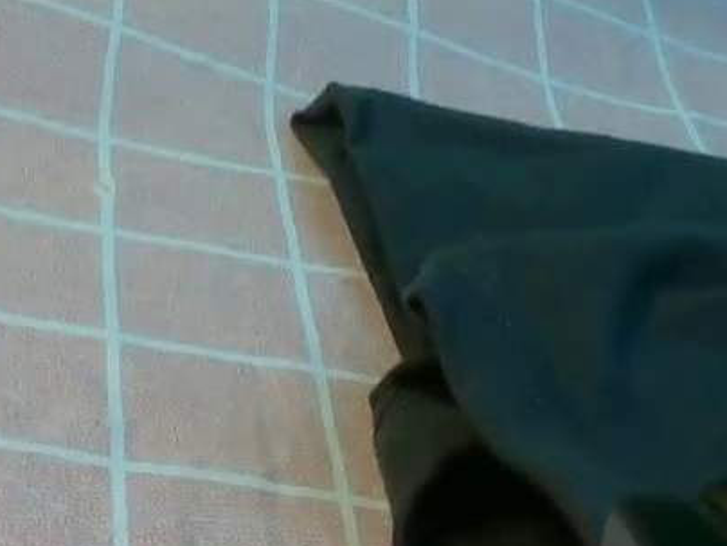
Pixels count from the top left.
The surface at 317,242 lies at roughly 40.8 centimeters from the camera.
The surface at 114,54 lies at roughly 44.1 centimeters from the camera.
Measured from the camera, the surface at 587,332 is 35.1 centimeters away.
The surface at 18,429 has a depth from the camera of 31.9 centimeters.
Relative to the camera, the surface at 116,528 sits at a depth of 30.7 centimeters.
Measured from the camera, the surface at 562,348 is 34.4 centimeters away.
